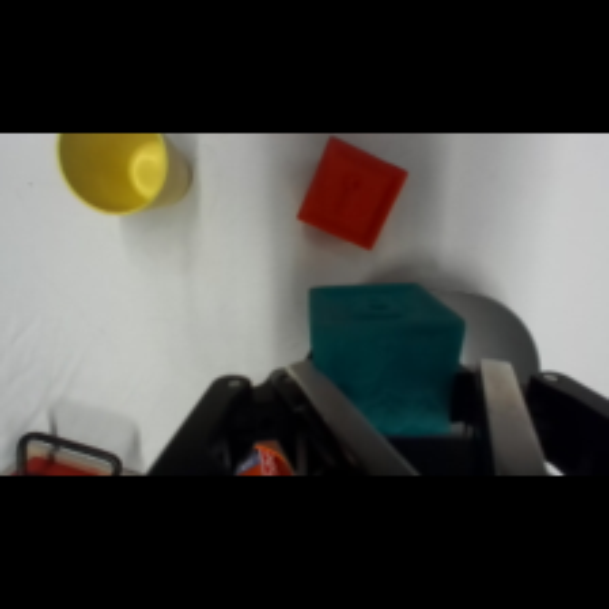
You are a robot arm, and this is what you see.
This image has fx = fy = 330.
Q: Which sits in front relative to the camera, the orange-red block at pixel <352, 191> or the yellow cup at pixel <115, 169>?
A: The orange-red block.
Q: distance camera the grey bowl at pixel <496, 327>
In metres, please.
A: 0.301 metres.
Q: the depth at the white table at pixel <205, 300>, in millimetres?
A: 335 millimetres.
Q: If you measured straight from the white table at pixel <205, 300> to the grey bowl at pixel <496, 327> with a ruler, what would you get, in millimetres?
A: 280 millimetres.
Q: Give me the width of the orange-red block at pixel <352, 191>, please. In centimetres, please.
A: 5.3 centimetres.
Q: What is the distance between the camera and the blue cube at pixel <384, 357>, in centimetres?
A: 11.5 centimetres.
